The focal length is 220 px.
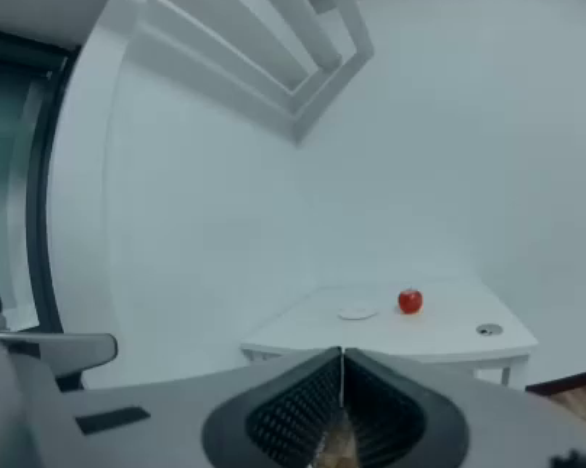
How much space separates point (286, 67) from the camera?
108.1 cm

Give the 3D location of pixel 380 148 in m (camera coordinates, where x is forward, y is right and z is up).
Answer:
(0.952, 0.407, 0.418)

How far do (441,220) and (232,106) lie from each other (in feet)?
3.316

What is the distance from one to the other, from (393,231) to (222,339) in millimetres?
821

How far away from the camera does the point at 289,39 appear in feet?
3.391

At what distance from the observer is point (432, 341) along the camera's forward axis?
1.415 ft

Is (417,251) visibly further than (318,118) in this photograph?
No

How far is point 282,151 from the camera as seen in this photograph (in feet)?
3.557

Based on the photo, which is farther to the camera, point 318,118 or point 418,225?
point 318,118

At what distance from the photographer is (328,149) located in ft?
3.625

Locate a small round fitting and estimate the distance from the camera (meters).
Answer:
(488,331), 0.381 meters

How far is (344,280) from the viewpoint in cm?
108.4

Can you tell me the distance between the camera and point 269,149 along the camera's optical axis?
3.278 feet

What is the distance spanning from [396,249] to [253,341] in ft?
2.351

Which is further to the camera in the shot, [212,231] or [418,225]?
[418,225]

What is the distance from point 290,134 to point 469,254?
1.094 metres

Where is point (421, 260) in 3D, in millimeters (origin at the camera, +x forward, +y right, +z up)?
(870, 574, -120)

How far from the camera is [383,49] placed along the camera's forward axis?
2.979ft
